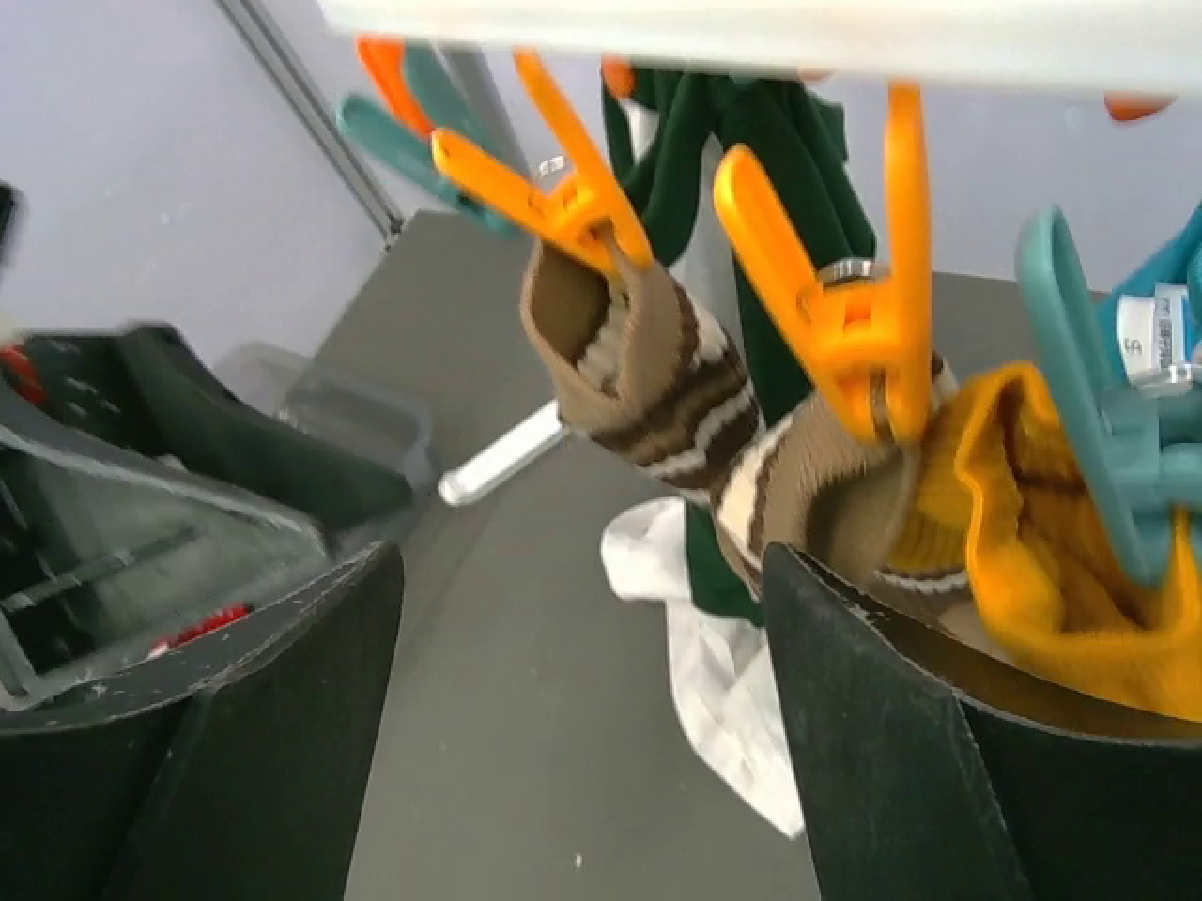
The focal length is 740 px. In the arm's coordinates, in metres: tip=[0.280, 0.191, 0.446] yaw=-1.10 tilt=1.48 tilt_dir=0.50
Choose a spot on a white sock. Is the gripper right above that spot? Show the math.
White sock: pixel (724, 657)
Where the gripper would land: (765, 835)
Offset right in the picture ≈ -0.014 m
Offset up in the picture ≈ 0.116 m
Picture right, in the arm's axes = (cos(yaw), sin(yaw)) = (cos(-1.10), sin(-1.10)) = (0.454, -0.891)
Picture up, in the arm's axes = (-sin(yaw), cos(yaw)) = (0.891, 0.454)
Move = offset right × picture right + offset up × picture up = -0.014 × (0.454, -0.891) + 0.116 × (0.891, 0.454) = (0.097, 0.065) m
New position = tip + move = (0.280, 0.191) + (0.097, 0.065) = (0.377, 0.256) m
Length of the move = √(0.097² + 0.065²) = 0.117 m
Lined up (within 0.02 m)? 0.117 ≥ 0.02, so no
